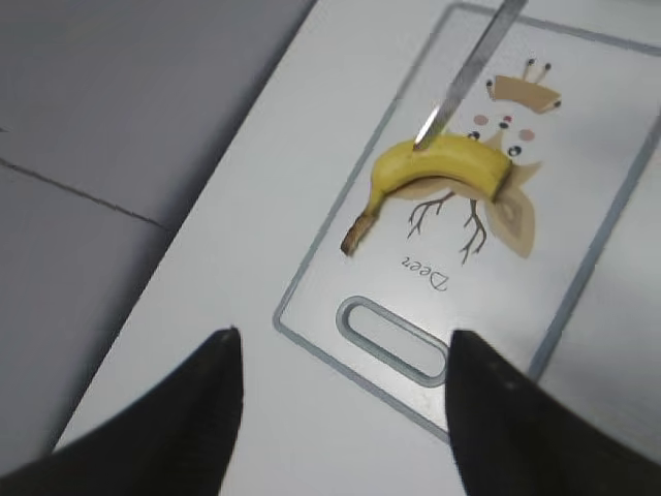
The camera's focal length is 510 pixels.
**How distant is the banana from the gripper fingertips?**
33.5cm

